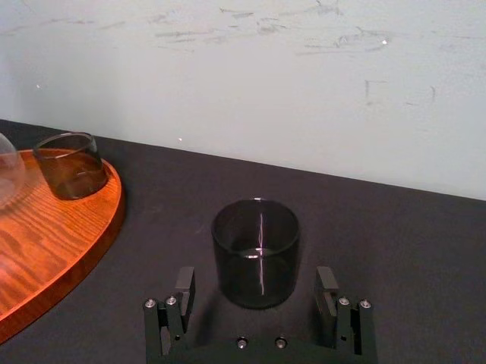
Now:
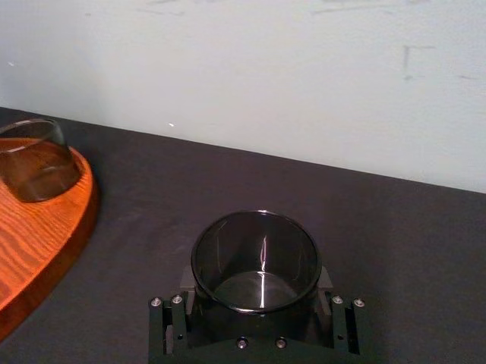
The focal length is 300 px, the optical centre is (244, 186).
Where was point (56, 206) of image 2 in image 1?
[91, 202]
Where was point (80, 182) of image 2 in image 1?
[108, 184]
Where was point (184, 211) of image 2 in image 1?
[196, 206]
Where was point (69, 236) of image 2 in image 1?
[109, 222]
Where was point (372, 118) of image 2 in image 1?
[345, 134]
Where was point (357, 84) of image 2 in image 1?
[332, 107]
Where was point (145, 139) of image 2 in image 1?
[158, 151]
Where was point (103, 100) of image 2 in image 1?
[122, 117]
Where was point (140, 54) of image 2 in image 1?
[158, 80]
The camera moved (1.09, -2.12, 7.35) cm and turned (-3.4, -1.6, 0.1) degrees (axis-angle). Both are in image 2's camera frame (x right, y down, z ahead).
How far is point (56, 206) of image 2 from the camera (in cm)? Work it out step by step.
Same point in image 1: (91, 202)
Lens distortion: small
With the camera's turn undone = (91, 202) rotated by (3.4, 1.6, -0.1) degrees = (102, 184)
Shift in x = 102 − 56 = 46 px
Pixels from centre = 102 − 244 = -142 px
Depth = (focal length × move right − pixels from centre × move ahead) ÷ shift = (300 × 1.09 − (-142) × 7.35) ÷ 46 = (327 − (-1043.7)) ÷ 46 = 1370.7 ÷ 46 = 29.8 cm
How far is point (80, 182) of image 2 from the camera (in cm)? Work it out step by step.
Same point in image 1: (108, 184)
Lens distortion: small
With the camera's turn undone = (108, 184) rotated by (3.4, 1.6, -0.1) degrees = (118, 167)
Shift in x = 118 − 80 = 38 px
Pixels from centre = 118 − 244 = -126 px
Depth = (focal length × move right − pixels from centre × move ahead) ÷ shift = (300 × 1.09 − (-126) × 7.35) ÷ 38 = (327 − (-926.1)) ÷ 38 = 1253.1 ÷ 38 = 33.0 cm
